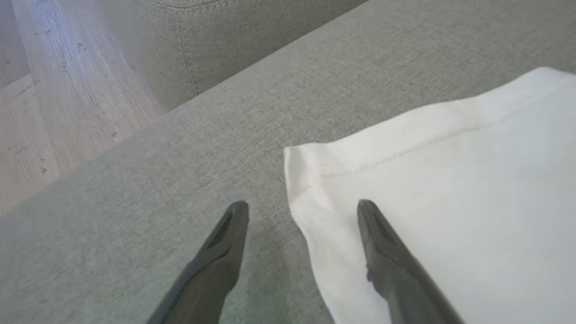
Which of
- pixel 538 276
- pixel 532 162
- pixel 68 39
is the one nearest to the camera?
pixel 538 276

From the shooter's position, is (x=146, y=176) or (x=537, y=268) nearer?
(x=537, y=268)

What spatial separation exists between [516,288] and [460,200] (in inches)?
1.36

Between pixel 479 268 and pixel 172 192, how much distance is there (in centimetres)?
12.9

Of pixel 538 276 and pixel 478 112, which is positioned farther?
pixel 478 112

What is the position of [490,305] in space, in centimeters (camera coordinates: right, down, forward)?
(6.7, 4.7, 8.3)

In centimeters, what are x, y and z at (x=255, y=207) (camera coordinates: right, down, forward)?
(-1.4, 2.0, 11.9)

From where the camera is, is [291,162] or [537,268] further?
[291,162]

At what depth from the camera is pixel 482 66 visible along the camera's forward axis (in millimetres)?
142

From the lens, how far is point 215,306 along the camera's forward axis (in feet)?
0.242

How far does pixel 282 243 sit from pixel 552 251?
0.096 meters

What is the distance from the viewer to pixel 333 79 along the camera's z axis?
0.154 m

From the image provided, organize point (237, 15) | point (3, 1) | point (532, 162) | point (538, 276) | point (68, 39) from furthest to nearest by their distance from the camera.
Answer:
point (3, 1) → point (68, 39) → point (237, 15) → point (532, 162) → point (538, 276)

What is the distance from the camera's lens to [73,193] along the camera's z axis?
5.73 inches

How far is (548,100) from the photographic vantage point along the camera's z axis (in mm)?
122

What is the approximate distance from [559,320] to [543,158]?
6.1cm

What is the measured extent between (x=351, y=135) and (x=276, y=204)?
0.156ft

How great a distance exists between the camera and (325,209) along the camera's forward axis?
11.0cm

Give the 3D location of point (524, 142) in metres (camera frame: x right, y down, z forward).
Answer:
(0.099, -0.009, 0.111)

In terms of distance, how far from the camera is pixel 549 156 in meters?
0.105

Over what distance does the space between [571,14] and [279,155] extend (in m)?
0.192

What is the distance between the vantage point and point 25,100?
2.295ft

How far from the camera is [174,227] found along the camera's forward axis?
121 millimetres
